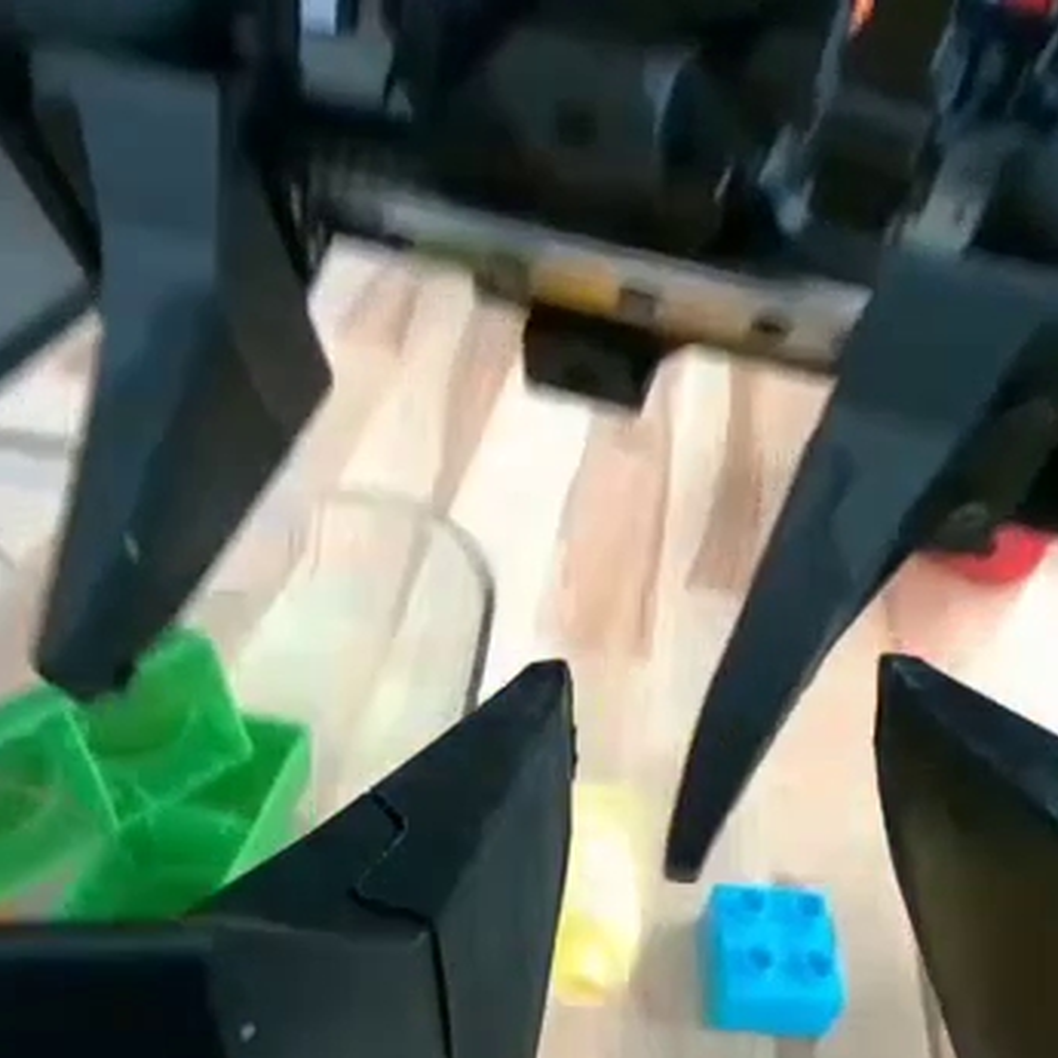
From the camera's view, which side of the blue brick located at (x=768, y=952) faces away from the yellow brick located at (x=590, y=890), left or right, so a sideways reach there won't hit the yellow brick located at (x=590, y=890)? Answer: Right
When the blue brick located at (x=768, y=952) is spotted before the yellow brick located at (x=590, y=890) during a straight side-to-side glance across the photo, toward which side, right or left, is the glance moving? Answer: Left
